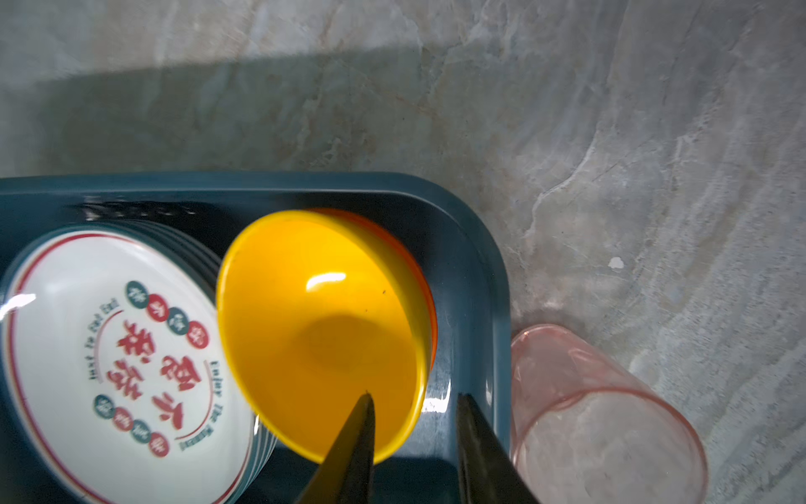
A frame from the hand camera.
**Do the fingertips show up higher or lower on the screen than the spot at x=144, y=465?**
In the picture, the fingertips appear higher than the spot at x=144, y=465.

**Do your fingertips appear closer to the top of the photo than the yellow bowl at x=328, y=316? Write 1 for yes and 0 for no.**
0.

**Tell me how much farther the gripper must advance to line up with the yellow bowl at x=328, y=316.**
It's 58 millimetres.

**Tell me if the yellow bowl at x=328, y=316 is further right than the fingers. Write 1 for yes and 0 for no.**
0

